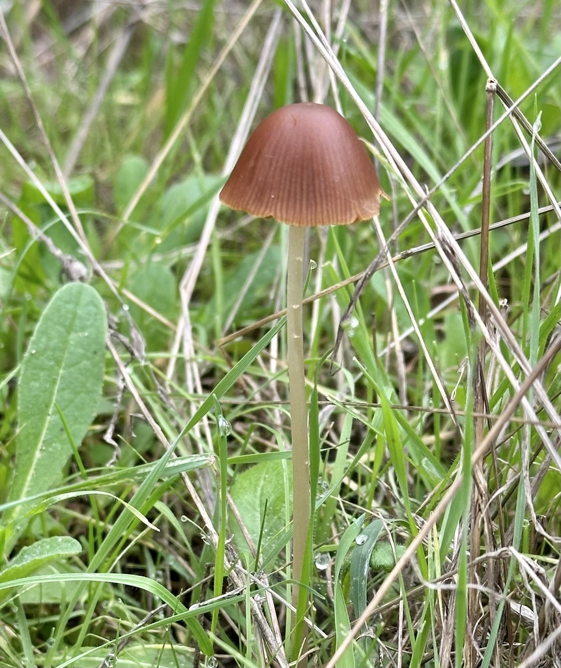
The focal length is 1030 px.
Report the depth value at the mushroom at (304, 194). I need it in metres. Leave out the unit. 0.157
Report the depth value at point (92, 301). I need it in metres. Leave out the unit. 0.209
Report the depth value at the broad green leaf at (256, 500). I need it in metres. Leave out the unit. 0.190
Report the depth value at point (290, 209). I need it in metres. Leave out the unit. 0.157
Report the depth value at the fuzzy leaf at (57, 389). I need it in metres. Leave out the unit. 0.205
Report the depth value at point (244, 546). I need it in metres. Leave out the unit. 0.185
